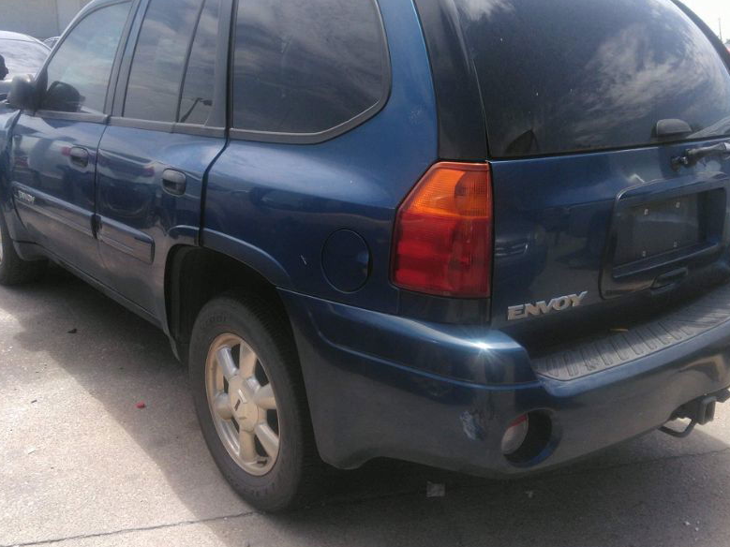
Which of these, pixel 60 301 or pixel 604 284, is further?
pixel 60 301

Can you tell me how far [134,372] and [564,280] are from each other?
250cm

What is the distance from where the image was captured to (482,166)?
2052mm

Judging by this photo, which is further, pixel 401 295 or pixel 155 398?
pixel 155 398

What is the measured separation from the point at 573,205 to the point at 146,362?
2632 mm

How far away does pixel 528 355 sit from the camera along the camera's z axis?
6.93 feet

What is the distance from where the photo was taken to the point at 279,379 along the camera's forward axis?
2.52 metres

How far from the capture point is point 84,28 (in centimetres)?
402

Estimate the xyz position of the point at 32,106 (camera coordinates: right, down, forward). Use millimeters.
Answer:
(-1808, -910, 4203)

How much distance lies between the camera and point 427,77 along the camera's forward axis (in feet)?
6.91

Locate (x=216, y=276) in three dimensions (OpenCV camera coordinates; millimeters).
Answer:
(-562, 12, 2956)

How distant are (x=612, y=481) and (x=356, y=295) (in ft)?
5.01

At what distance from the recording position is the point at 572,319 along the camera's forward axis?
2.32 metres

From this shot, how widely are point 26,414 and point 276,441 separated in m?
1.49

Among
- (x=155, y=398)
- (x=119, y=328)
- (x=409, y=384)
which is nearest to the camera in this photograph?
(x=409, y=384)

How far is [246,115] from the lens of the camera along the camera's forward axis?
8.84 feet

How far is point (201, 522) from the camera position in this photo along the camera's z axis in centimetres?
278

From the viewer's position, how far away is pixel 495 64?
2.16 metres

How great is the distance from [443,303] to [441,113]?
1.67 feet

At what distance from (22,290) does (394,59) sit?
382 centimetres

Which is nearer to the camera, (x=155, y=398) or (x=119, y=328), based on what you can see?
(x=155, y=398)

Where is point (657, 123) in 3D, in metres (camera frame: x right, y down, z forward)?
(0.95, -0.49, 2.50)

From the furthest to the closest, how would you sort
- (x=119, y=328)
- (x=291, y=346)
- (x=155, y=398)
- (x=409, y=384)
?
(x=119, y=328) > (x=155, y=398) > (x=291, y=346) > (x=409, y=384)
